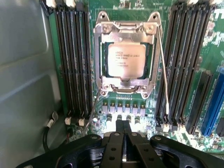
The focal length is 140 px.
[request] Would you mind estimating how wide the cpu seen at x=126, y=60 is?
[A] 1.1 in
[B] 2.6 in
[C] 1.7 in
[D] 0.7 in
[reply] [C]
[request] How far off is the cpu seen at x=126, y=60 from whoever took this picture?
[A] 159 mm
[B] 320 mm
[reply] [A]
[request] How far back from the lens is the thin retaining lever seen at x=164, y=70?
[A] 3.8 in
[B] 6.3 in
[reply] [B]
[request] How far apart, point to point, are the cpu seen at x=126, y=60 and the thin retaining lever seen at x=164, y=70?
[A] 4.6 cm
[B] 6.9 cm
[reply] [A]
